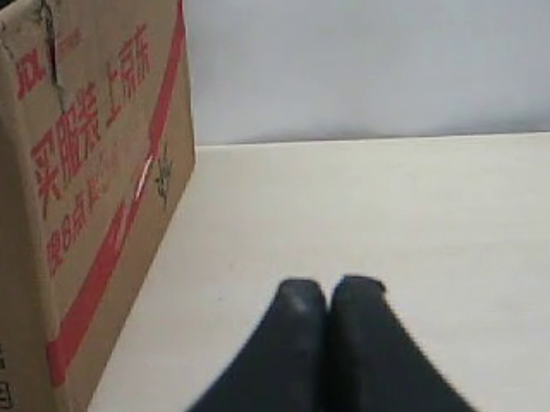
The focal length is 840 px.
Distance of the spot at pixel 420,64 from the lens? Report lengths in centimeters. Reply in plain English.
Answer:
The spot at pixel 420,64 has a depth from the camera of 68.6cm.
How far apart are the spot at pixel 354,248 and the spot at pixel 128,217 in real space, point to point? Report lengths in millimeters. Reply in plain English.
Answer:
Between the spot at pixel 354,248 and the spot at pixel 128,217, the distance is 152mm.
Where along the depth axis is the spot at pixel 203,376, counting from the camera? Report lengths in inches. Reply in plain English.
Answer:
In camera coordinates, the spot at pixel 203,376 has a depth of 18.1in.
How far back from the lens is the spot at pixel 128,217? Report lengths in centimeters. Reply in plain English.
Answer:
The camera is separated from the spot at pixel 128,217 by 50.0cm.
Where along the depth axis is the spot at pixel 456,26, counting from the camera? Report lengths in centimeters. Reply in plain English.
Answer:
The spot at pixel 456,26 appears at a camera distance of 67.0cm.
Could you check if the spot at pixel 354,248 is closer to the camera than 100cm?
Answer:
Yes.
